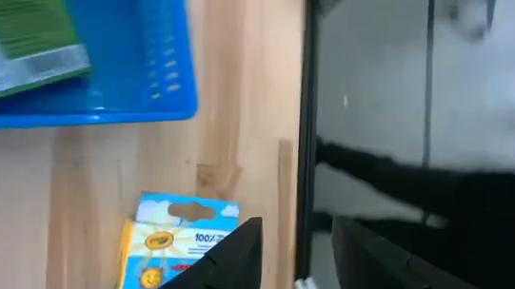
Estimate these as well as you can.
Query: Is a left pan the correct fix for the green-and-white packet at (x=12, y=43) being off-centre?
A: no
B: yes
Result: B: yes
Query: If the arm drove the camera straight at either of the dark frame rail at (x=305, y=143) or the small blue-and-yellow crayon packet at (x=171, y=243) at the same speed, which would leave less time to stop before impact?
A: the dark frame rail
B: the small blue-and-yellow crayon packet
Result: B: the small blue-and-yellow crayon packet
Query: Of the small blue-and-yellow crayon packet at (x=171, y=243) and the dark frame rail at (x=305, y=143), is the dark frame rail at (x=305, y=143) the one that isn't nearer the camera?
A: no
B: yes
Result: B: yes
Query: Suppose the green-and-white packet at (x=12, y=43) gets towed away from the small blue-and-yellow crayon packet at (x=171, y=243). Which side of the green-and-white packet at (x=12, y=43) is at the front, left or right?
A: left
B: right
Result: A: left
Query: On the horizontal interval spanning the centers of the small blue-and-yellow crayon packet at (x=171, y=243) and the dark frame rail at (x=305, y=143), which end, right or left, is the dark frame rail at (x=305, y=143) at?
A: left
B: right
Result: B: right
